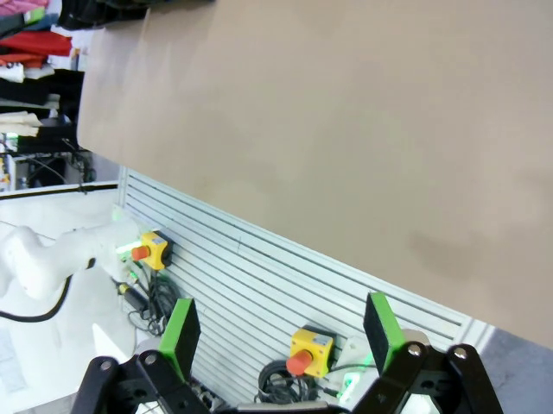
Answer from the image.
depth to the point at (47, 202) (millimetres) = 908
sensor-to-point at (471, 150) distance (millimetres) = 298
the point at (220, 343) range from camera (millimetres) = 767
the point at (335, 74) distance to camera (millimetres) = 372
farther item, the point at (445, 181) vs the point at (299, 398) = point at (299, 398)
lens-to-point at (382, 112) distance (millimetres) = 348
